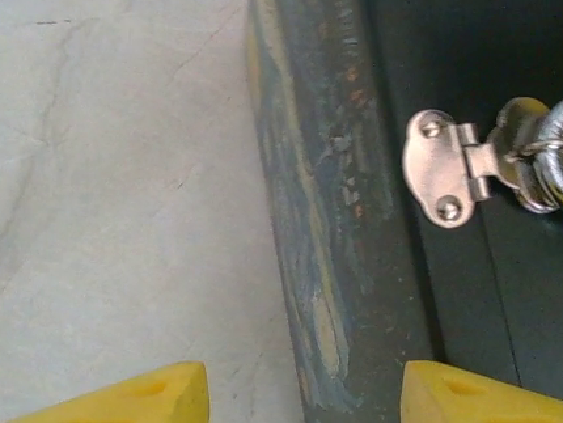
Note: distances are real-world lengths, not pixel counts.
Pixel (406,240) lies at a distance from pixel (212,212) of about 18.5 centimeters.
The distance from the camera to pixel (525,381) comes out to 9.3 centimeters.
Of pixel (240,309) and pixel (406,240), the more distant from the viewpoint is pixel (240,309).
The real-world distance between pixel (12,4) and pixel (525,381) is approximately 30.2 centimeters.
The 3D distance between pixel (88,9) and pixel (46,228) comes to 12.2 centimeters.
